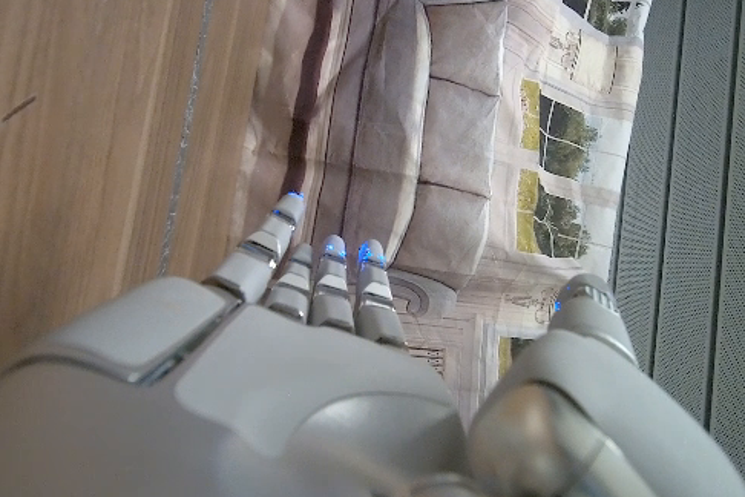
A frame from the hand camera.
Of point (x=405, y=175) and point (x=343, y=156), point (x=405, y=175) is higher.
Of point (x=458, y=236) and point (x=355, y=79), point (x=355, y=79) is lower.
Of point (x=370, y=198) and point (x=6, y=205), point (x=6, y=205) is lower.
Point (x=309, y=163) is 118mm above the table.
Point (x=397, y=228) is 285mm above the table.
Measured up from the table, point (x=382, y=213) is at 254mm.
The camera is 138mm above the table.
